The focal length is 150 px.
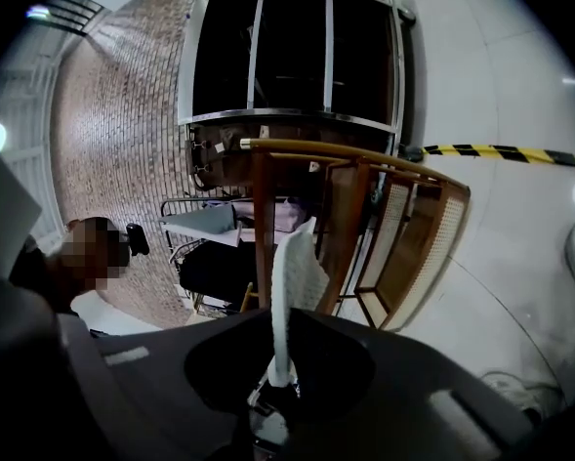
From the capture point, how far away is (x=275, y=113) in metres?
0.460

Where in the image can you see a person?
(63, 269)

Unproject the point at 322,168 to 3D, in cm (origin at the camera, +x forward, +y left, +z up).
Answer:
(55.9, -14.0, 24.8)

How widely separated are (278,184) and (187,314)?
7.376ft

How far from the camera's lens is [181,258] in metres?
1.010

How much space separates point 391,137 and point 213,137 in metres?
0.752

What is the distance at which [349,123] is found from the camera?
1.554 ft

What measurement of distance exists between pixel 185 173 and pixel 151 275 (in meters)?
1.438

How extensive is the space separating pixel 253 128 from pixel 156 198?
1171 mm

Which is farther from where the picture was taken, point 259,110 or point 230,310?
point 230,310

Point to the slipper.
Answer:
[289,276]

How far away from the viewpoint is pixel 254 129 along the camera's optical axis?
502 millimetres

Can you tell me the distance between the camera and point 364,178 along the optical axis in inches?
10.84

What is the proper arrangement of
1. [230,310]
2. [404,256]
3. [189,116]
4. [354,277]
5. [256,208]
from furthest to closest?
[230,310] > [354,277] > [404,256] > [189,116] > [256,208]

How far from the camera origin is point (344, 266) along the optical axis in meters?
0.353

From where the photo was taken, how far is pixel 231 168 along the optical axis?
22.15 inches

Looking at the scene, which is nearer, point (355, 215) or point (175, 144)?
point (355, 215)

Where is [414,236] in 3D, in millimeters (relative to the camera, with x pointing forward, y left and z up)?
(544, -568, -25)

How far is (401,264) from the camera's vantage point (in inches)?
23.43
